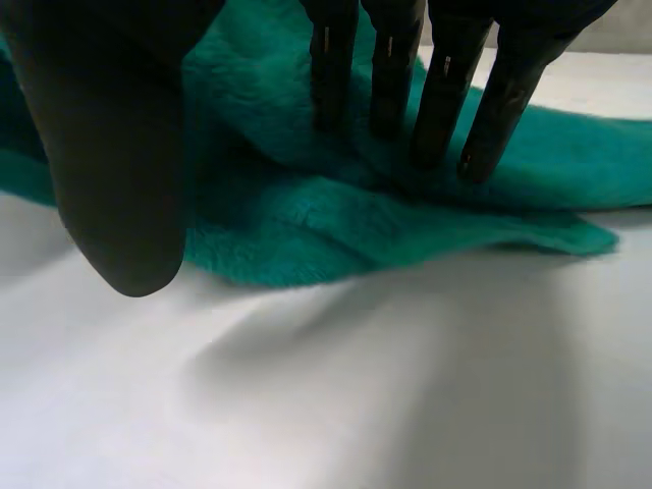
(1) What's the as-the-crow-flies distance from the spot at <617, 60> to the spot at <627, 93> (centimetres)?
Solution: 15.9 cm
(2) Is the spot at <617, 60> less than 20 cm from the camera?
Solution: No
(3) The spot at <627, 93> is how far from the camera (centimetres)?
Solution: 36.9 cm
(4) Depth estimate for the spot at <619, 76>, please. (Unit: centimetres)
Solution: 41.8 cm
